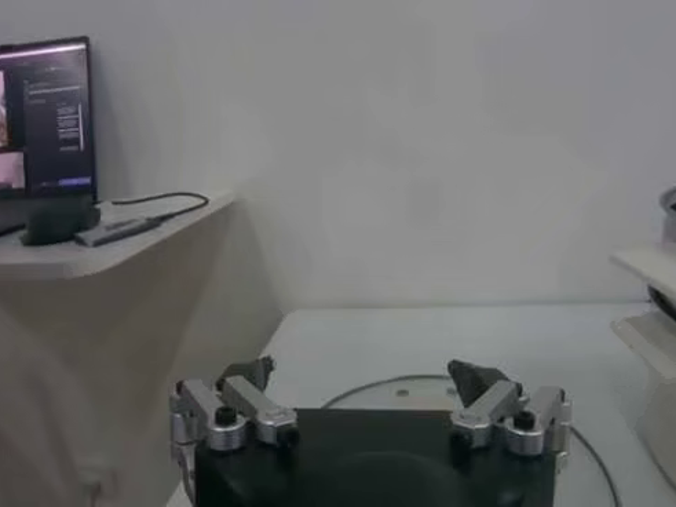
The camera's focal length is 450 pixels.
- Quick one: depth of the spot at pixel (131, 462)? Reply in plain English.
- 0.942 m, roughly.
- Quick one: depth of the spot at pixel (410, 354)? Reply in plain English.
- 0.580 m, roughly.
- Quick one: depth of the spot at pixel (627, 43)? Reply in plain English.
- 0.576 m, roughly.
- Quick one: depth of the spot at pixel (295, 270)? Reply in plain English.
- 0.747 m, roughly.
